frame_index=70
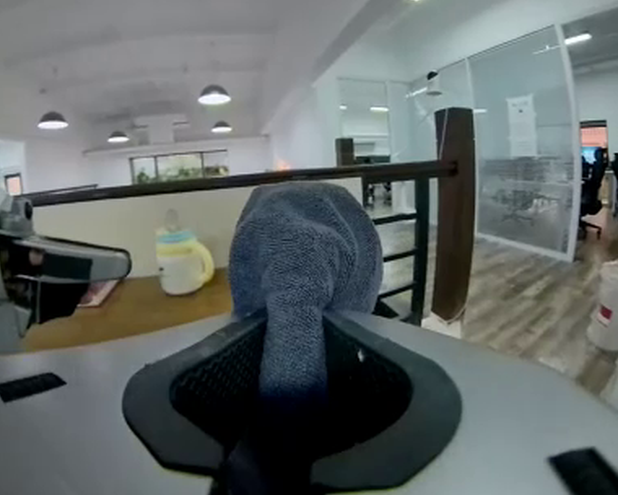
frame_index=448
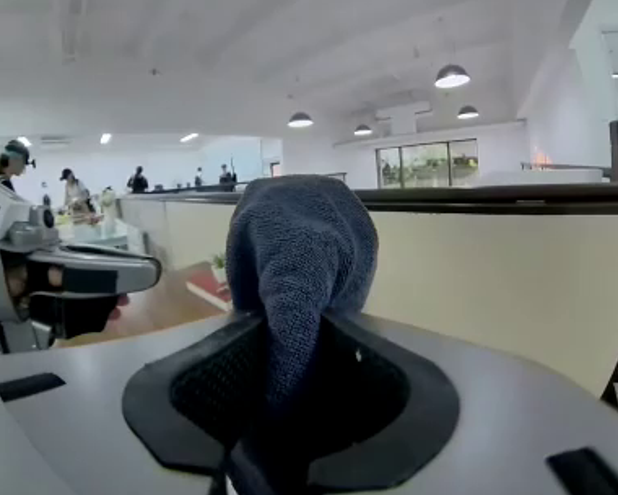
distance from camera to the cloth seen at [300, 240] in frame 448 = 0.3 ft
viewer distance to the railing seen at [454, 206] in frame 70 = 3.7 ft
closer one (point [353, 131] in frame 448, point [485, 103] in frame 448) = point [485, 103] in frame 448
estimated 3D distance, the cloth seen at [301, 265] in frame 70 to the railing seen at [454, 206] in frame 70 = 4.2 ft
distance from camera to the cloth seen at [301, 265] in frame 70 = 0.3 ft
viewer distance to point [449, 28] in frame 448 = 8.4 ft
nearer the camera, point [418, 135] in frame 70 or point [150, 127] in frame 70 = point [418, 135] in frame 70
